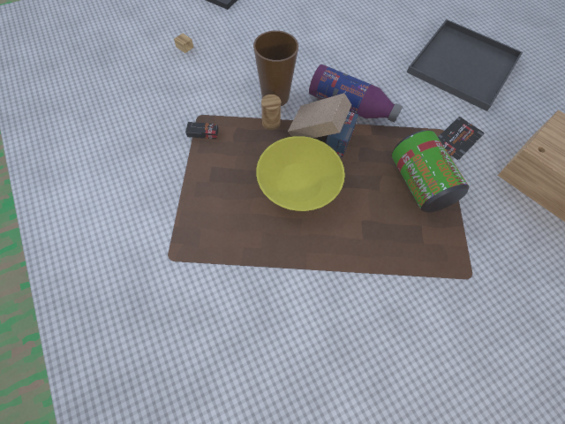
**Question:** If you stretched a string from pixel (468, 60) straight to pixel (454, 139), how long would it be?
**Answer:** 21.2 centimeters

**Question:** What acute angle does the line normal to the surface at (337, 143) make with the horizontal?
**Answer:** 1°

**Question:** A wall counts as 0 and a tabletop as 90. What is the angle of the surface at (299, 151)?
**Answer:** 45°

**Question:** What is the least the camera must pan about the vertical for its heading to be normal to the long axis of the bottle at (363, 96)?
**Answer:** 29°

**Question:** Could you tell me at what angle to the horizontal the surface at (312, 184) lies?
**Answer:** 0°

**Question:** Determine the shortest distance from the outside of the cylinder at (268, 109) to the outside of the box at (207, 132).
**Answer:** 7.8 centimeters

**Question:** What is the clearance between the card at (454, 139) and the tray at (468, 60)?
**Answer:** 4.6 centimeters

